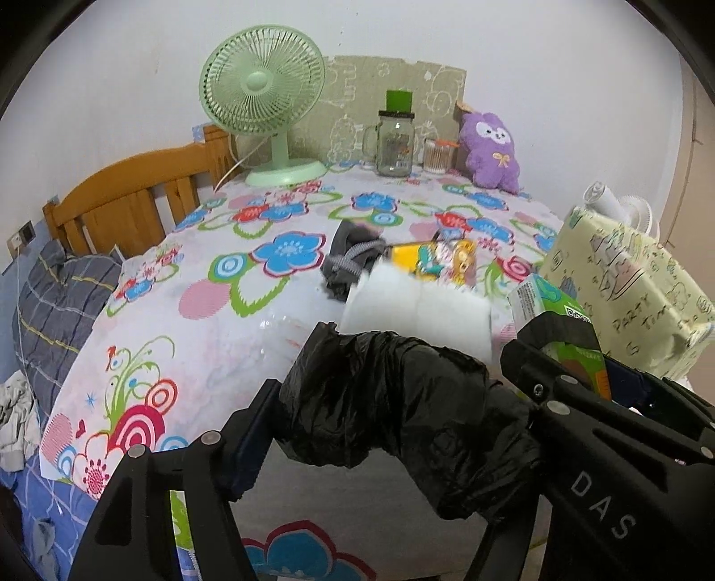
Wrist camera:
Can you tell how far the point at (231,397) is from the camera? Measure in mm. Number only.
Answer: 161
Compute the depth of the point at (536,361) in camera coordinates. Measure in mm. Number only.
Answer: 92
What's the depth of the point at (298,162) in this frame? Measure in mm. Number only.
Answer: 533
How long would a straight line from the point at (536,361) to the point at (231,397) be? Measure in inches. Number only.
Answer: 6.8
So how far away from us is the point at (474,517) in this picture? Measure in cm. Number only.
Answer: 10.7
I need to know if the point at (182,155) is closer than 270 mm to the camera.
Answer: No.
